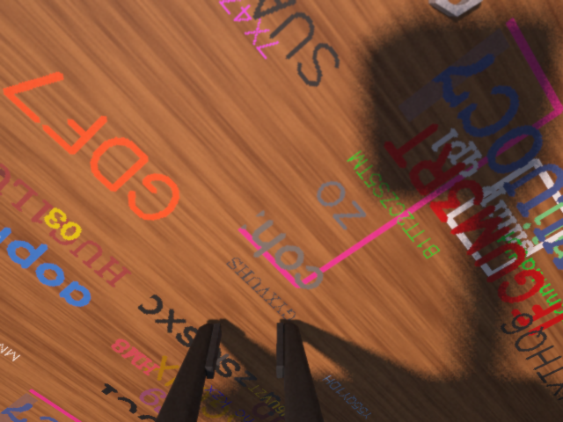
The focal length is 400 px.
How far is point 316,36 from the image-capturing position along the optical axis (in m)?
0.092

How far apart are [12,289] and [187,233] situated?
0.061 m

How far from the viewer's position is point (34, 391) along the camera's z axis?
5.72 inches

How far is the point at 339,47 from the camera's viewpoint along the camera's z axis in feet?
0.304

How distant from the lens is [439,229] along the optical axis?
112 millimetres

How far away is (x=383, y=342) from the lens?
0.131 metres

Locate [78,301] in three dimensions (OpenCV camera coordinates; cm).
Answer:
(-6.4, 2.8, 12.7)

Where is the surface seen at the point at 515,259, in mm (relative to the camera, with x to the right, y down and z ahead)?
(67, 14, 116)

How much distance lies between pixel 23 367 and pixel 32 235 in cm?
5.6

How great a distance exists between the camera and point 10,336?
0.134 metres

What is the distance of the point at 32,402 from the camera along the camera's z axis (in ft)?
0.485

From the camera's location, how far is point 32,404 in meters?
0.148

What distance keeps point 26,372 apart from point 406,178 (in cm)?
14.3

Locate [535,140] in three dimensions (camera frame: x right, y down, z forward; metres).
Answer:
(0.063, -0.018, 0.101)

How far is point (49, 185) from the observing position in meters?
0.110
